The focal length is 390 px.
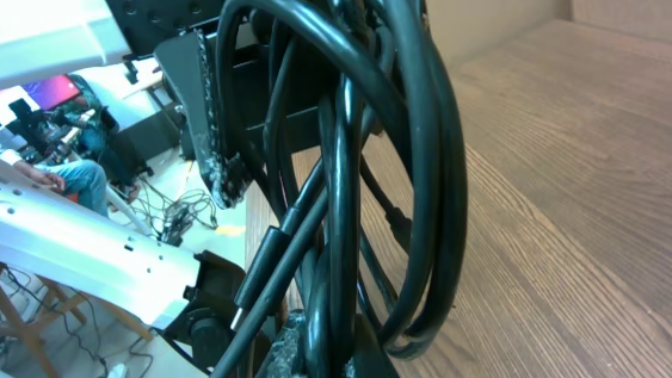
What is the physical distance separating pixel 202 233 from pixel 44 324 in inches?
36.39

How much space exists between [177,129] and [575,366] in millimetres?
4046

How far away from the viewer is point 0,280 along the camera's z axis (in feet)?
6.938

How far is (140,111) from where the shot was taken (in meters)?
3.719

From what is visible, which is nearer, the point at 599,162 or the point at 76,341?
the point at 599,162

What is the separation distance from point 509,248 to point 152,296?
1.276 ft

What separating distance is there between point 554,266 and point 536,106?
13.55 inches

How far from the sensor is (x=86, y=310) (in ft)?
7.426

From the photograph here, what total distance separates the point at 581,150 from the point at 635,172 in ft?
0.254

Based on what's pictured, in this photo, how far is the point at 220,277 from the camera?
384mm

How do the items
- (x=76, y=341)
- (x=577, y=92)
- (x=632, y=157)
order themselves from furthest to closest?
(x=76, y=341) > (x=577, y=92) > (x=632, y=157)

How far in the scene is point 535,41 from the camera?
2.771 feet

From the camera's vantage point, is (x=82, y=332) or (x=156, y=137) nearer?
(x=82, y=332)

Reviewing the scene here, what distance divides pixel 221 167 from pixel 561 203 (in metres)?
0.482

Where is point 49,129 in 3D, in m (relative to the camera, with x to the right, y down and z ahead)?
(-1.637, -0.342, 2.221)

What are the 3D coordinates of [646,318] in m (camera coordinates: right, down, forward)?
(0.281, 0.118, 0.343)

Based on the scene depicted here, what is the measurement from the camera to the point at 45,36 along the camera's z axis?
22.2 centimetres

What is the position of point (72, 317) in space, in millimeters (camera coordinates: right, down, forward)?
(-1538, 752, 2262)

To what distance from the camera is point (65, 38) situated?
22.3cm

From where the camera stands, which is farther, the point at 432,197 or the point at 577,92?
the point at 577,92

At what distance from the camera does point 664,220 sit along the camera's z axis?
40.8 centimetres

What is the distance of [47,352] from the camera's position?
83.26 inches

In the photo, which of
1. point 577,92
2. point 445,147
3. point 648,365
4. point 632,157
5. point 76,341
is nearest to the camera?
point 445,147
